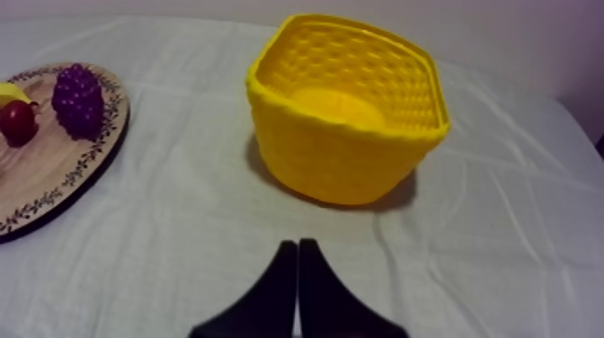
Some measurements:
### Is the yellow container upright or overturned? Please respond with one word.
Upright

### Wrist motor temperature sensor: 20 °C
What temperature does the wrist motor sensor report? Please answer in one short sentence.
The wrist motor sensor reports a temperature of 20 °C.

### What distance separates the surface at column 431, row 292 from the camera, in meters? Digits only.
0.285

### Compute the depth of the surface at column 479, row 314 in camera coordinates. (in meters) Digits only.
0.275

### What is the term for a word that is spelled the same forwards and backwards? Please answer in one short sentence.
Such a word is called a palindrome.

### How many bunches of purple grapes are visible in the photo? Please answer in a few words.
One bunch

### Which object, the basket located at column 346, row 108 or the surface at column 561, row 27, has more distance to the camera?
surface at column 561, row 27

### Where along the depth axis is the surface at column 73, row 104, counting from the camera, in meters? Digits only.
0.302

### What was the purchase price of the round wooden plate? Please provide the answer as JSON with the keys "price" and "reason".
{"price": null, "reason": "The price cannot be determined from the photo."}

